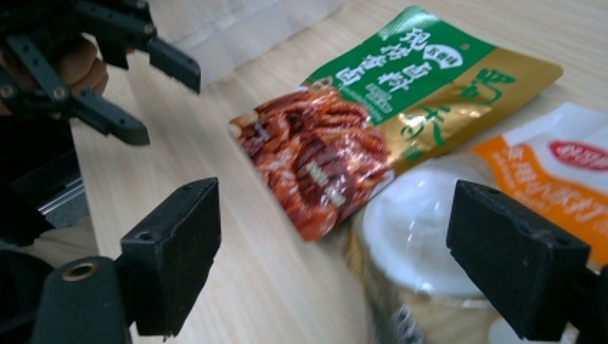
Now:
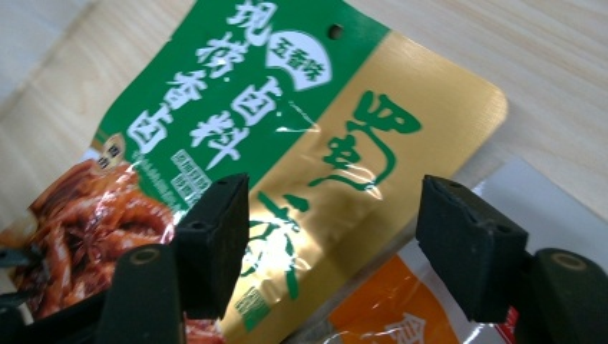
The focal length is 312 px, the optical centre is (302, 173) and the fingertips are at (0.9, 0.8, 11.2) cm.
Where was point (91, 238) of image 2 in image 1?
[306, 118]
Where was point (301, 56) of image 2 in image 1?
[444, 55]
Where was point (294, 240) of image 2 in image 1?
[440, 124]
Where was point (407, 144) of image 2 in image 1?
[508, 87]
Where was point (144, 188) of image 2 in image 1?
[345, 98]
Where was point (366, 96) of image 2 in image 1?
[484, 70]
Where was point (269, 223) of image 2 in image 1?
[425, 116]
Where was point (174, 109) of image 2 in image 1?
[365, 69]
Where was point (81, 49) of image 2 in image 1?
[297, 45]
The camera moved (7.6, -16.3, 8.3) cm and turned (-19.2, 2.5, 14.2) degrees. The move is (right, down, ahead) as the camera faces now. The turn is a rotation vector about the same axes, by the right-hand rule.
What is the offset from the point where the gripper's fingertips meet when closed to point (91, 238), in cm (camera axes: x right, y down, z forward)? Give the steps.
In image 1: (306, 118)
Lens distortion: small
Without the rotation = (306, 118) rotated by (19.2, -2.5, -14.2) degrees = (263, 2)
Disparity in y = 2 − 238 = -236 px
Pixels from centre = 2 − 173 = -171 px
Depth = (focal length × move down − pixels from centre × move ahead) ÷ disparity = (312 × (-16.3) − (-171) × 8.3) ÷ (-236) = (-5085.6 − (-1419.3)) ÷ (-236) = -3666.3 ÷ (-236) = 15.5 cm
Right of the camera ≈ -10.6 cm
Down from the camera ≈ 3.3 cm
From the fingertips = (right, down, depth) − fingertips = (-10.6, 3.3, 15.5) − (0.9, 0.8, 11.2) = (-11.5, 2.5, 4.3) cm
Between the fingers? no
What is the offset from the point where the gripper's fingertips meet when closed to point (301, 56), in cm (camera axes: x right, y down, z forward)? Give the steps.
In image 1: (444, 55)
Lens distortion: small
Without the rotation = (444, 55) rotated by (19.2, -2.5, -14.2) degrees = (405, -124)
Disparity in y = -124 − 56 = -180 px
Pixels from centre = -124 − 173 = -297 px
Depth = (focal length × move down − pixels from centre × move ahead) ÷ disparity = (312 × (-16.3) − (-297) × 8.3) ÷ (-180) = (-5085.6 − (-2465.1)) ÷ (-180) = -2620.5 ÷ (-180) = 14.6 cm
Right of the camera = (x − centre x) × depth ÷ focal length = (301 − 302) × 14.6 ÷ 312 = 0.0 cm
Down from the camera = (y − centre y) × depth ÷ focal length = (56 − 173) × 14.6 ÷ 312 = -5.5 cm
From the fingertips = (right, down, depth) − fingertips = (0.0, -5.5, 14.6) − (0.9, 0.8, 11.2) = (-0.9, -6.3, 3.4) cm
Between the fingers? no
